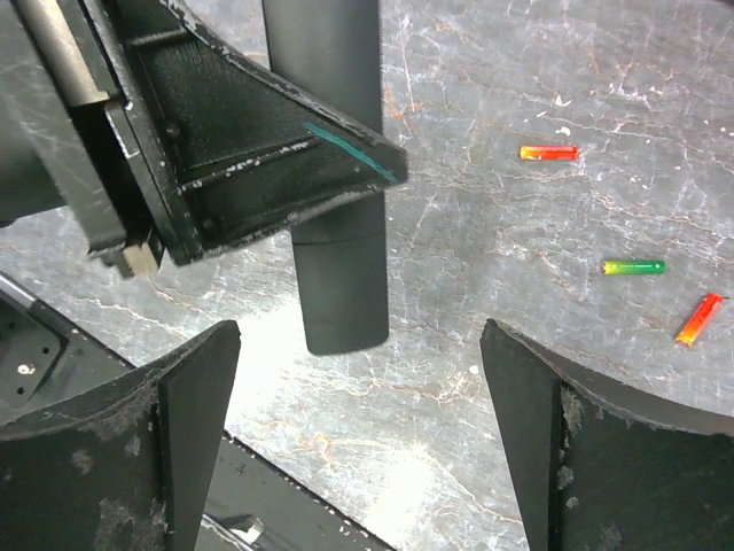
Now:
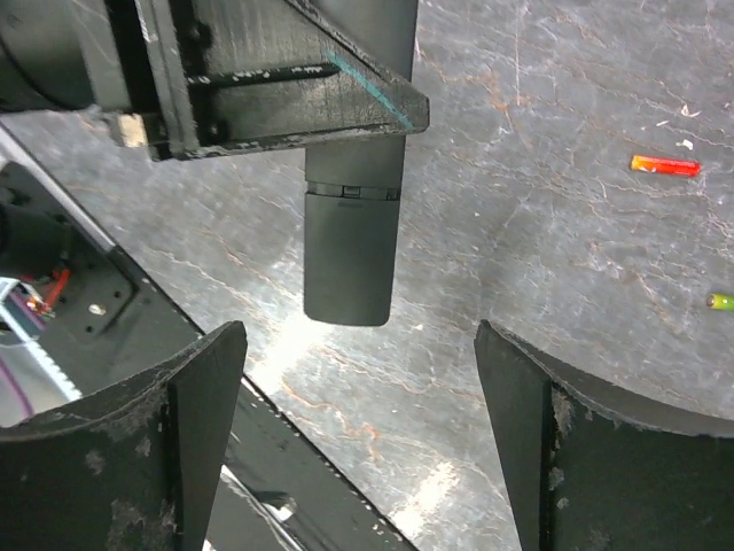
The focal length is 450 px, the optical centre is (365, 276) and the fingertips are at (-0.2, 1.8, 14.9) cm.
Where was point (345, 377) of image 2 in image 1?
[291, 392]
